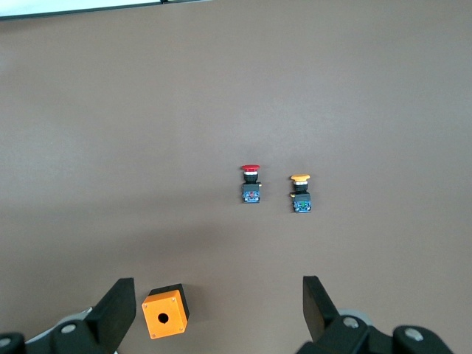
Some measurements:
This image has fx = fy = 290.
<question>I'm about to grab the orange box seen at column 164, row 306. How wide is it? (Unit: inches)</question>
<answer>Close to 3.4 inches.</answer>
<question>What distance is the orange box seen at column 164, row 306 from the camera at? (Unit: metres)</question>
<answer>I'd say 0.572 metres.</answer>
